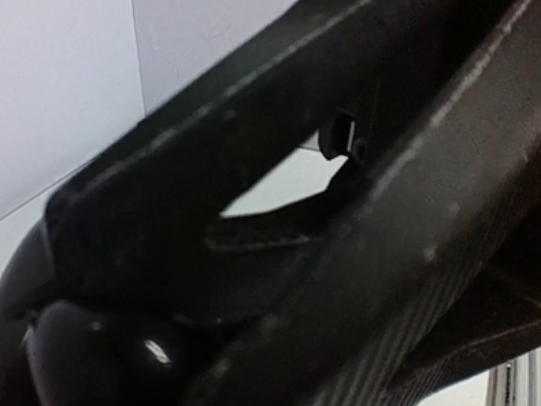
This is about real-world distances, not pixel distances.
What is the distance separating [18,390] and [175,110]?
44 millimetres

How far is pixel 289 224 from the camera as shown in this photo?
0.225 ft

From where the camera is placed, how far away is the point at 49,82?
73.3 centimetres

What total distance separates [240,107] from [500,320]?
0.163ft

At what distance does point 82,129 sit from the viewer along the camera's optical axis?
84.1 cm

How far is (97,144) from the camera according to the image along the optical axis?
89.2 cm

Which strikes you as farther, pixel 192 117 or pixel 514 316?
pixel 514 316

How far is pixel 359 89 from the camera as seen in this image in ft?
0.177

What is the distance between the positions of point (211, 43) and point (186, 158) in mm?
899

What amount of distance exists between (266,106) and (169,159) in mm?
11

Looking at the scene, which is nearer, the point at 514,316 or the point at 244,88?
the point at 244,88

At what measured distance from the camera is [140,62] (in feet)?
3.124

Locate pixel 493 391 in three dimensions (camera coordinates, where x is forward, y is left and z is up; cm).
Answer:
(39.6, -22.0, -18.3)

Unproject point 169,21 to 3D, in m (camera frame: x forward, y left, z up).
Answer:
(0.879, 0.201, 0.368)

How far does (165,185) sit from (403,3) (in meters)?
0.040

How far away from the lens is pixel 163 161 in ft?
0.120

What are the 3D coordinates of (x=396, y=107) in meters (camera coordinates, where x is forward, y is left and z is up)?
(0.077, -0.022, 0.016)

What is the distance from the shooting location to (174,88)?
0.952m

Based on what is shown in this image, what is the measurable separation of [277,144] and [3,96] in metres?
0.749

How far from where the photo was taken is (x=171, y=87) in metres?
0.958
